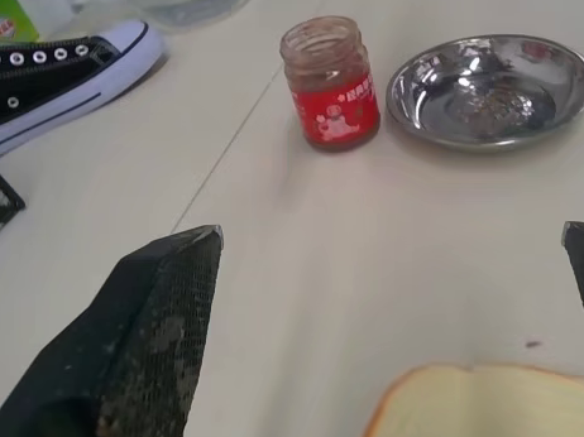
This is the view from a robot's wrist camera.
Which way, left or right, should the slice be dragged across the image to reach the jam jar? left
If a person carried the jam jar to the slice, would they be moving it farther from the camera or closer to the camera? closer
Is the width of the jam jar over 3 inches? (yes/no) no
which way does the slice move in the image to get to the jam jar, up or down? up
